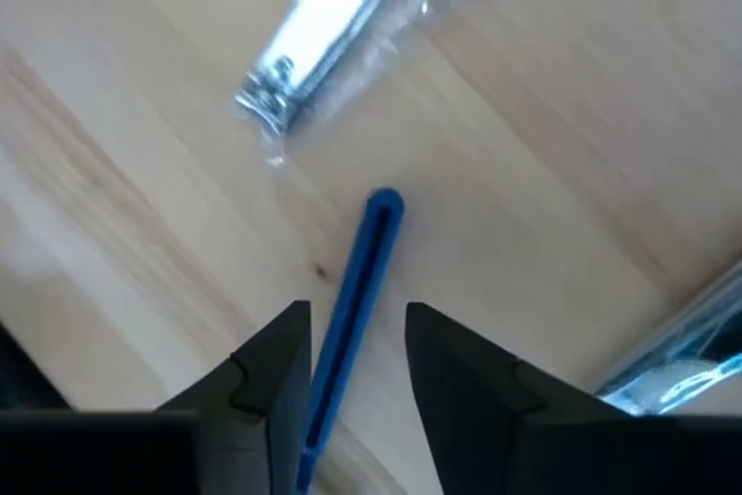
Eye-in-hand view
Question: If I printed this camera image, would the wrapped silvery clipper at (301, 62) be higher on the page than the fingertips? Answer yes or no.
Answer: yes

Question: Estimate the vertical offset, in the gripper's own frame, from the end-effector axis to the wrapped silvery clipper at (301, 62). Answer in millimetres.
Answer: 59 millimetres up

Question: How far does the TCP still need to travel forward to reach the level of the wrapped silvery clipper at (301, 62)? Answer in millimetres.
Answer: 24 millimetres

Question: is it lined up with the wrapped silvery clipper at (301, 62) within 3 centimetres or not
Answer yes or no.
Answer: no

